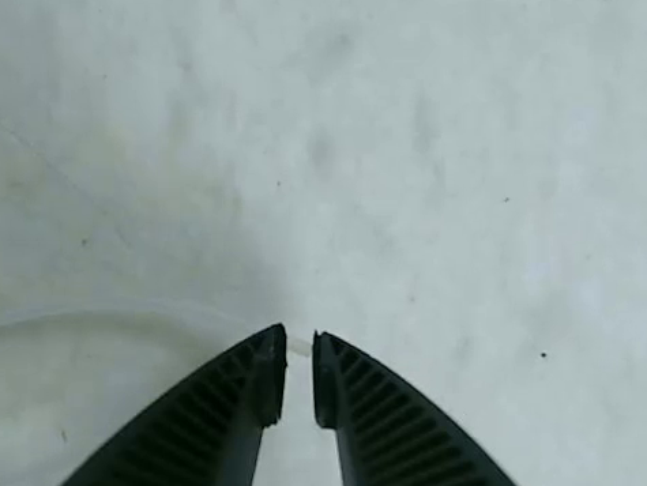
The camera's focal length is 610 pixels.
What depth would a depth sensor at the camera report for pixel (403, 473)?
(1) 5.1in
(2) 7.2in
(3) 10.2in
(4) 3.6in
(4)
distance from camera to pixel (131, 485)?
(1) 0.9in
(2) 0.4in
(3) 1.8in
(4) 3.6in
(4)
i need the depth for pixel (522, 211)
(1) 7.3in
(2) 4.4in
(1)
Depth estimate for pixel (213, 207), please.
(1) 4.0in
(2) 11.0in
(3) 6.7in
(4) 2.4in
(3)
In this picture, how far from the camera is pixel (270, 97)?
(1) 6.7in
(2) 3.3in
(1)
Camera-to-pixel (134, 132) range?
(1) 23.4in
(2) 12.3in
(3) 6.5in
(3)
